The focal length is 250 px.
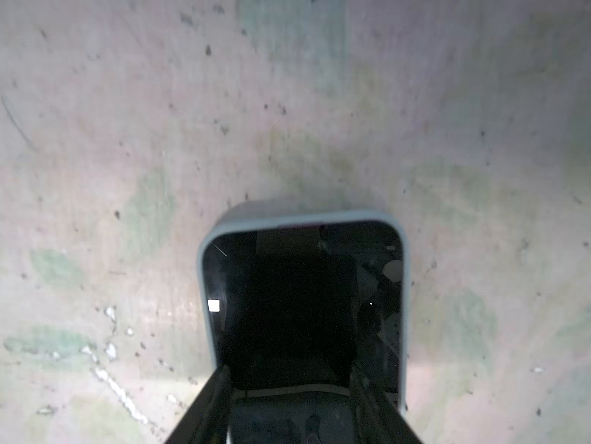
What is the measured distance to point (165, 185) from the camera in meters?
0.089

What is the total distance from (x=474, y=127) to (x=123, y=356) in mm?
160

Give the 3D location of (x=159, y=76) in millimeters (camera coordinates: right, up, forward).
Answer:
(-45, 45, 83)

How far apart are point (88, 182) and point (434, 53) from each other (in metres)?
0.127

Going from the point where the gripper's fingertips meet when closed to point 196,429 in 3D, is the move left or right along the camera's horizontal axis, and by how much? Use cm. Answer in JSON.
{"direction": "left", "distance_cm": 2.1}

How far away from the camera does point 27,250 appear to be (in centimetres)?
8.8

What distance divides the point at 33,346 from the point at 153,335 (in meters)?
0.048

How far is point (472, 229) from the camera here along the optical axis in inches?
3.99

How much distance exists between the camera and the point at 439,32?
8.8 centimetres

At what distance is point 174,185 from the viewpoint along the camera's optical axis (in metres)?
0.089

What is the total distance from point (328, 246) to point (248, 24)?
7.3cm

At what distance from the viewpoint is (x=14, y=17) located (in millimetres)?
76

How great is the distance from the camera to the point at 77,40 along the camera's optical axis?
7.9 centimetres

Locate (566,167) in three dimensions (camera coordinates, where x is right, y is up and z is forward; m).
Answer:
(0.103, 0.019, 0.100)

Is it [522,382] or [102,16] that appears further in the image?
[522,382]

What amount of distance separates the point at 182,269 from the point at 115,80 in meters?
0.064

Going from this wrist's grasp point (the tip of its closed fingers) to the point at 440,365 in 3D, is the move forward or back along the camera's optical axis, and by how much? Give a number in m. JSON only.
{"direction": "forward", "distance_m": 0.020}

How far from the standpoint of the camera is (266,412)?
96mm

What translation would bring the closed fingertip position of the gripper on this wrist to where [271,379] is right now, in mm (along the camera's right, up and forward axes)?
(-5, -3, 3)

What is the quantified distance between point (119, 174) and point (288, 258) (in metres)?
0.066

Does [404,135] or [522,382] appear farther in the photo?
[522,382]

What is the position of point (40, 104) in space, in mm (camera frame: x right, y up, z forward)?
(-84, 36, 81)

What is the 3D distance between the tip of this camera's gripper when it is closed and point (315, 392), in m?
0.015

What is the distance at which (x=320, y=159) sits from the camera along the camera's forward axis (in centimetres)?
9.2

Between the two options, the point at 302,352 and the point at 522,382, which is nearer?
the point at 302,352
